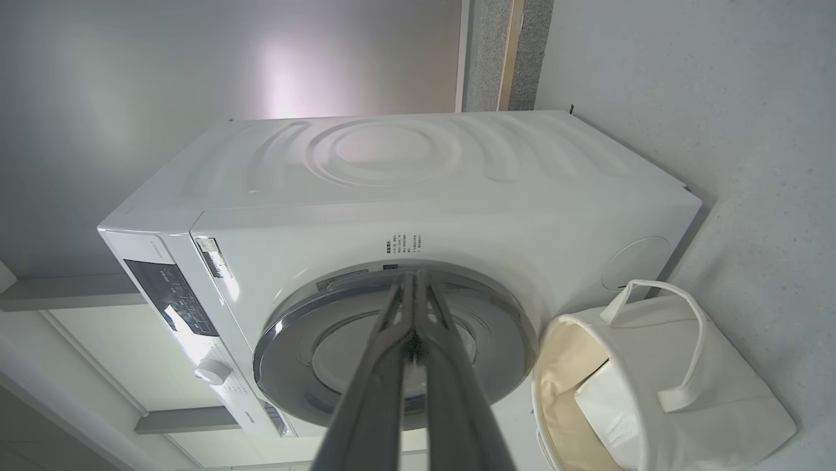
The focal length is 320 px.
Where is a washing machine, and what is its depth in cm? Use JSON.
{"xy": [262, 239], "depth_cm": 40.0}
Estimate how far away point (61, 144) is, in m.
1.124
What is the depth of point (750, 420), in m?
0.344
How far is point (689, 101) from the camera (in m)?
0.480
